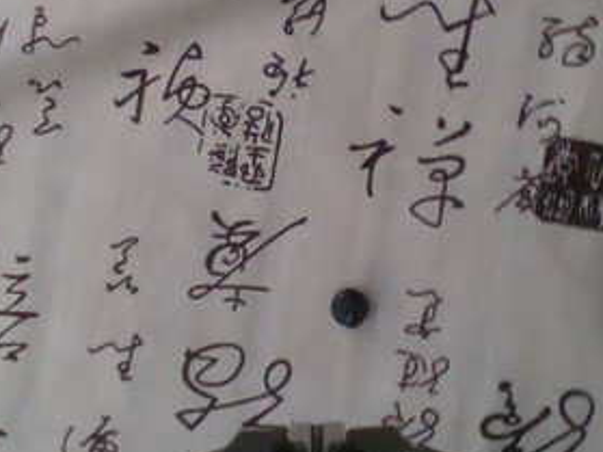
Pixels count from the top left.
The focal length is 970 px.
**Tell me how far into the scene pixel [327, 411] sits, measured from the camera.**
35.6 cm

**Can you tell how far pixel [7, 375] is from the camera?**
35.7 cm

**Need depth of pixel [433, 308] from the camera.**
35.0 cm

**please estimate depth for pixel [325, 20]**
33.7 cm

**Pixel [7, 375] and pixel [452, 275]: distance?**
16.3 cm

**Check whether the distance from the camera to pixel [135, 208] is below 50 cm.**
Yes

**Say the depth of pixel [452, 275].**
34.8 cm

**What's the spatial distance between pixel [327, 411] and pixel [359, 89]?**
11.6 cm

